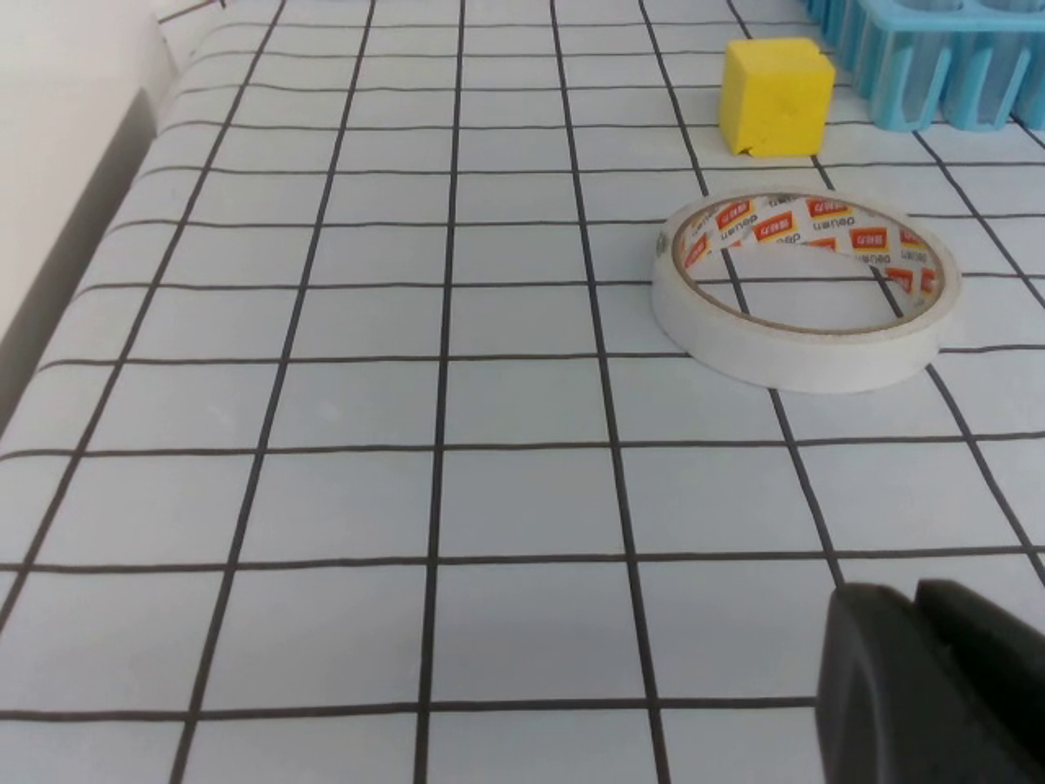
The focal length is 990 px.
Q1. Does the yellow cube measure less than 6 cm from side to side?
[A] Yes [B] No
A1. A

Q2. How far from the camera would you say the blue rack is?
[A] 42 cm [B] 90 cm
A2. A

